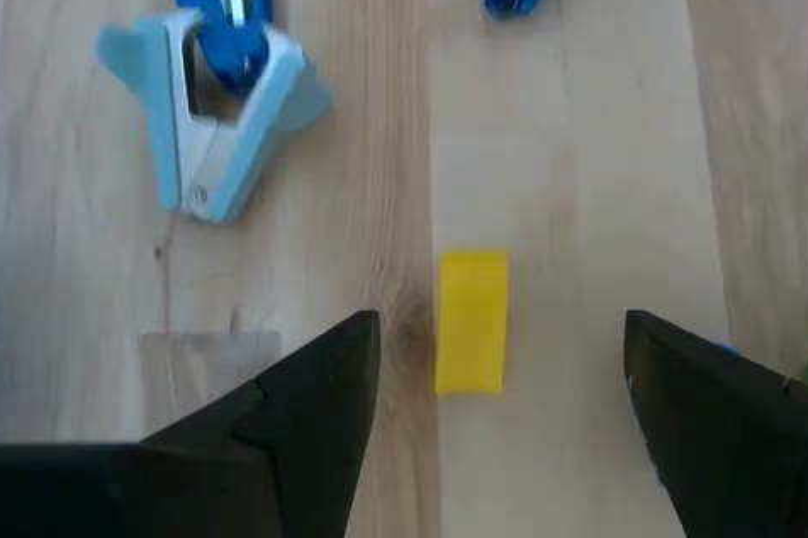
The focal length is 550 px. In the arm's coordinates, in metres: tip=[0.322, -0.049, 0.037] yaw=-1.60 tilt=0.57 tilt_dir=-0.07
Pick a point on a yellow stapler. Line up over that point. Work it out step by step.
Yellow stapler: at (472, 321)
Spot straight below the gripper: (492, 339)
Offset right in the image: about -0.005 m
Offset up in the image: about 0.005 m
Image right, in the arm's axes = (cos(yaw), sin(yaw)) = (cos(-1.60), sin(-1.60)) = (-0.029, -1.000)
Image up, in the arm's axes = (-sin(yaw), cos(yaw)) = (1.000, -0.029)
Move = offset right * image right + offset up * image up = -0.005 * (-0.029, -1.000) + 0.005 * (1.000, -0.029) = (0.005, 0.005) m
New position = tip + move = (0.322, -0.049) + (0.005, 0.005) = (0.327, -0.044) m
Distance to move = sqrt(0.005^2 + 0.005^2) = 0.007 m
Already lined up (within 0.02 m)? 0.007 < 0.02, so yes
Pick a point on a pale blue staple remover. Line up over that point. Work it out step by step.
Pale blue staple remover: at (213, 156)
Spot straight below the gripper: (492, 339)
Offset right in the image: about -0.074 m
Offset up in the image: about 0.049 m
Image right, in the arm's axes = (cos(yaw), sin(yaw)) = (cos(-1.60), sin(-1.60)) = (-0.029, -1.000)
Image up, in the arm's axes = (-sin(yaw), cos(yaw)) = (1.000, -0.029)
Move = offset right * image right + offset up * image up = -0.074 * (-0.029, -1.000) + 0.049 * (1.000, -0.029) = (0.051, 0.073) m
New position = tip + move = (0.322, -0.049) + (0.051, 0.073) = (0.373, 0.024) m
Distance to move = sqrt(0.051^2 + 0.073^2) = 0.089 m
Already lined up (within 0.02 m)? 0.089 >= 0.02, so no
